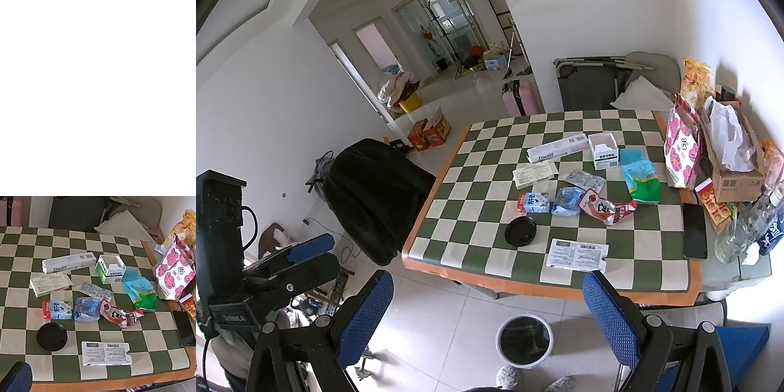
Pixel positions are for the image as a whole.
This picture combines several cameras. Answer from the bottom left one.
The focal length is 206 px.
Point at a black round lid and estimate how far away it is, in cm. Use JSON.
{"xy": [51, 336], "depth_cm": 54.7}
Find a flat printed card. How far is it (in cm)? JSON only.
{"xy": [106, 353], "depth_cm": 57.4}
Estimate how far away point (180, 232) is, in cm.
89.1
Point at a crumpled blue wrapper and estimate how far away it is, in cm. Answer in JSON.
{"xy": [86, 309], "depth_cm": 64.0}
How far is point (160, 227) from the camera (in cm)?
147.5
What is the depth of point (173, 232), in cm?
91.3
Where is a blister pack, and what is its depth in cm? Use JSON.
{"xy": [97, 289], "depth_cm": 71.8}
